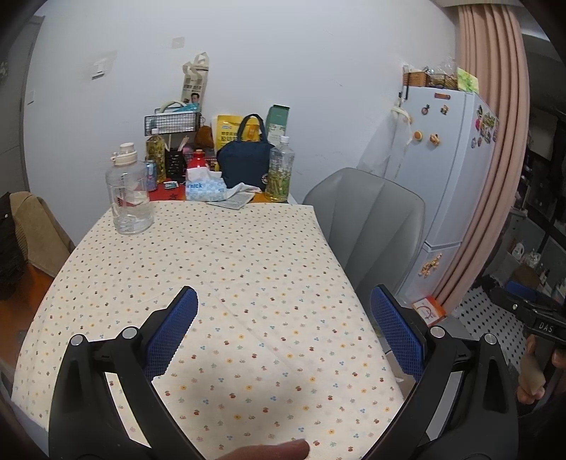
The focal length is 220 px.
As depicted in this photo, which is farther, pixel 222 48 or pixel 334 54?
pixel 334 54

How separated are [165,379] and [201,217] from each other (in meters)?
0.466

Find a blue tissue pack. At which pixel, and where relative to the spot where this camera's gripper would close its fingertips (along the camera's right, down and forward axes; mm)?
[202, 187], offset (-264, -163, 547)

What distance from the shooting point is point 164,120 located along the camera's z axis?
2.586 ft

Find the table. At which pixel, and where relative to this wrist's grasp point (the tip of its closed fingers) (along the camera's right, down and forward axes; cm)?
[213,283], offset (-13.4, 7.5, 26.3)

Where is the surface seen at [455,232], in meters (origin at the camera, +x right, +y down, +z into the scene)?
(1.038, 0.037, 1.010)

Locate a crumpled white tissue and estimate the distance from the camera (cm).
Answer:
[240, 189], 78.7 cm

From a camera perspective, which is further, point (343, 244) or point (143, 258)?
point (343, 244)

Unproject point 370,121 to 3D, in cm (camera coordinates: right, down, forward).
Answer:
(53.2, -64.1, 113.6)

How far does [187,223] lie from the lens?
56.6 centimetres

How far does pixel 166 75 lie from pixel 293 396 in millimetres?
1276

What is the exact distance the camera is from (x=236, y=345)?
289mm

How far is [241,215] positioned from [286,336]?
41.8 centimetres

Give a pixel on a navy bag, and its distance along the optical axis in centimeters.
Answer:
[244,164], 77.9 centimeters

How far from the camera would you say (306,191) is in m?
1.292

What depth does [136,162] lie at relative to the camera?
0.438 m

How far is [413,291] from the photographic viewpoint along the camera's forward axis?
1170 millimetres

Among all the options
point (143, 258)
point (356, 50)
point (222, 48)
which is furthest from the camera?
point (356, 50)

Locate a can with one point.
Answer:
(151, 174)

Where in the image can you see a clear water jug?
(128,193)

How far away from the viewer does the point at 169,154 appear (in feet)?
2.753

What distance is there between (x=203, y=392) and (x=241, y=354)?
0.086m

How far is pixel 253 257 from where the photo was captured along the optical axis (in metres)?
0.486
